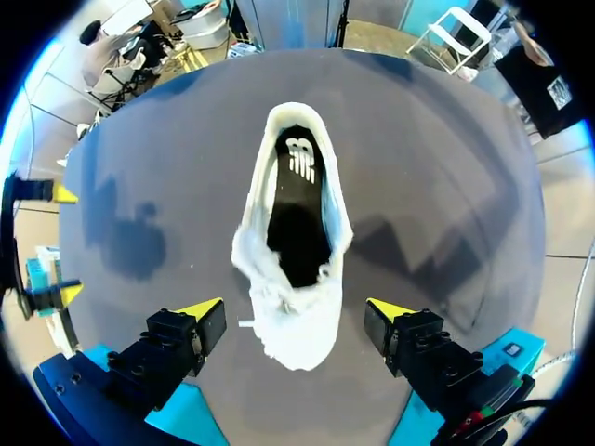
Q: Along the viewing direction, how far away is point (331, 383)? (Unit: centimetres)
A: Approximately 23.6 centimetres
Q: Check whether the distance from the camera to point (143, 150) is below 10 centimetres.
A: No
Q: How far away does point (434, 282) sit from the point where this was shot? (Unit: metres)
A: Approximately 0.235 metres
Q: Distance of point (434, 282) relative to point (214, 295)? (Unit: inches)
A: Approximately 12.9 inches
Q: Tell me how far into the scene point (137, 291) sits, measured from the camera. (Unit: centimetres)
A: Approximately 26.1 centimetres
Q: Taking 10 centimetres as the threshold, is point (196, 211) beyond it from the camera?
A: Yes
